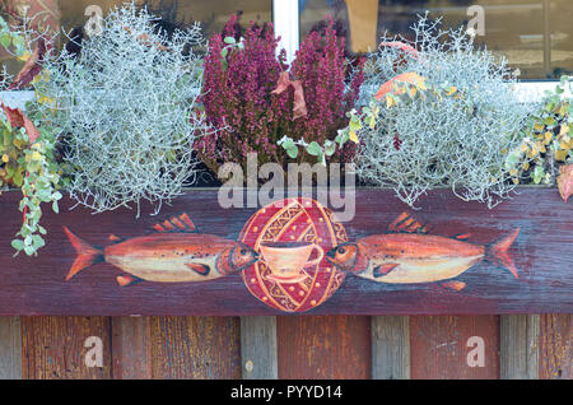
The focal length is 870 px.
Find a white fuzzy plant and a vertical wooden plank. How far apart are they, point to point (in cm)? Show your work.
White fuzzy plant: pixel (127, 111), depth ≈ 127.9 cm
Vertical wooden plank: pixel (324, 347), depth ≈ 135.6 cm
Offset in the image plane ≈ 46.2 cm
Depth offset = 135.6 - 127.9 = 7.7 cm
Distance = √(offset in the image plane² + depth offset²) = √(46.2² + 7.7²) = 46.8 cm
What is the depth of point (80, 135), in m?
1.300
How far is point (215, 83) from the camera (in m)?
1.302
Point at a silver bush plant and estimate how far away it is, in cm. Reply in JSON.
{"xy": [441, 117], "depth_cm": 128.3}
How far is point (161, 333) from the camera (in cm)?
135.9
